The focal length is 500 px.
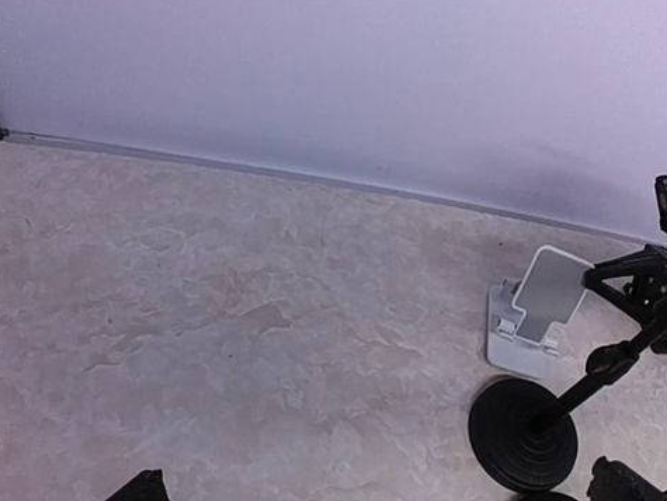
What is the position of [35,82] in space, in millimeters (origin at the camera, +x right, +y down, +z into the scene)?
(-342, -190, 474)

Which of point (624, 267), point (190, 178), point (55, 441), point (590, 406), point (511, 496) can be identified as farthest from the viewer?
point (190, 178)

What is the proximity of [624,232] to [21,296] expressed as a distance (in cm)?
83.0

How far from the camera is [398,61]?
0.501 metres

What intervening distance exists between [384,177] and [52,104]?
1.365ft

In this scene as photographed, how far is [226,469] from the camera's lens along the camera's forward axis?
1.074ft

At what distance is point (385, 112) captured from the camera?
54.9cm

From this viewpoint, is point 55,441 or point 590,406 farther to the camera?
point 590,406

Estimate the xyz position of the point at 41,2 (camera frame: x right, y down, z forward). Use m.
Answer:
(-0.307, -0.254, 0.408)

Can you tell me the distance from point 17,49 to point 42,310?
29.9 centimetres

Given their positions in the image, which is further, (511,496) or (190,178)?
(190,178)

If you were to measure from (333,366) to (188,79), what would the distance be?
13.12 inches

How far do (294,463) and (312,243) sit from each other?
22.9 cm

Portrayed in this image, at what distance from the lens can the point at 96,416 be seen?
32.4 centimetres

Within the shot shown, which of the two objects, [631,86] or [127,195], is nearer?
[127,195]

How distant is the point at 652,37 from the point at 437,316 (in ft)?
1.401

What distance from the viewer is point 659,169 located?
625 mm

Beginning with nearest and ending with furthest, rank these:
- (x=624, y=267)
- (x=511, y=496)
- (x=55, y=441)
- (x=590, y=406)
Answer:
(x=55, y=441) < (x=511, y=496) < (x=624, y=267) < (x=590, y=406)

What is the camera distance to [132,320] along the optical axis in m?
0.387

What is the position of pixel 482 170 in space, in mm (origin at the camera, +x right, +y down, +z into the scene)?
(192, -104, 618)

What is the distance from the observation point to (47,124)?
0.516 metres

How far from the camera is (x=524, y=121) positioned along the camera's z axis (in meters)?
0.563

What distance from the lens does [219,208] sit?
0.500 meters
